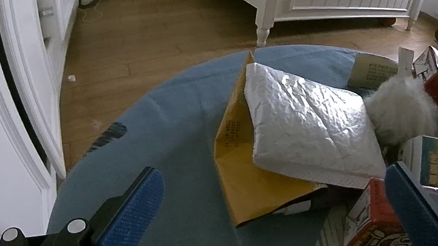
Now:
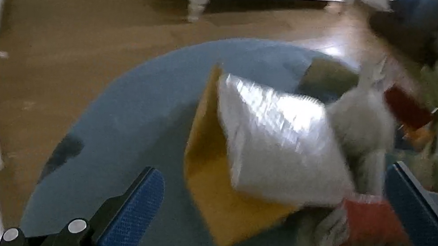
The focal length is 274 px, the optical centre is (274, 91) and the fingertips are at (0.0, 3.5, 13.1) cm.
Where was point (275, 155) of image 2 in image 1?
[295, 131]
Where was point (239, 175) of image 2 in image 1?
[256, 148]
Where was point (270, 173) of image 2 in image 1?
[289, 149]
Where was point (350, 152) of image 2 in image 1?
[388, 141]
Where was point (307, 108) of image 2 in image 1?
[339, 95]
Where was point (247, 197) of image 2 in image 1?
[268, 173]
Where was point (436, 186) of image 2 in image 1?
out of view
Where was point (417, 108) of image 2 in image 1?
out of view
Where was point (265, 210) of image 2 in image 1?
[285, 189]
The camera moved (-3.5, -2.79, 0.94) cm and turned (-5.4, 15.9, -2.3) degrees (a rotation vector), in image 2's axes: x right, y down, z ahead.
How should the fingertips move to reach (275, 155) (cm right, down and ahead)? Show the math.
Match in image 1: (295, 131)
Lens distortion: small
Corrected for the turn = (295, 131) rotated by (5.4, -15.9, 2.3) degrees = (217, 105)
Disparity in x = 217 − 275 = -58 px
Pixels from centre = 217 − 274 = -57 px
Depth = (focal length × move right − pixels from centre × move ahead) / disparity = (274 × (-3.5) − (-57) × 0.94) / (-58) = (-959 − (-53.58)) / (-58) = -905.42 / (-58) = 15.6 cm
Right of the camera = (x − centre x) × depth / focal length = (275 − 274) × 15.6 / 274 = 0.1 cm
Down from the camera = (y − centre y) × depth / focal length = (155 − 91) × 15.6 / 274 = 3.6 cm
Offset = (right, down, depth) − fingertips = (0.1, 3.6, 15.6) − (0.0, 3.5, 13.1) = (0.1, 0.1, 2.5) cm
Would closing now pinch that exact spot? no
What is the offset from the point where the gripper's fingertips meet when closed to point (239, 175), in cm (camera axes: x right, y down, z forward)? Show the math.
Match in image 1: (256, 148)
Lens distortion: small
Corrected for the turn = (256, 148) rotated by (5.4, -15.9, 2.3) degrees = (175, 122)
Disparity in x = 175 − 239 = -64 px
Pixels from centre = 175 − 274 = -99 px
Depth = (focal length × move right − pixels from centre × move ahead) / disparity = (274 × (-3.5) − (-99) × 0.94) / (-64) = (-959 − (-93.06)) / (-64) = -865.94 / (-64) = 13.5 cm
Right of the camera ≈ -1.8 cm
Down from the camera ≈ 4.3 cm
Offset = (right, down, depth) − fingertips = (-1.8, 4.3, 13.5) − (0.0, 3.5, 13.1) = (-1.8, 0.8, 0.4) cm
Would closing now pinch that exact spot? yes
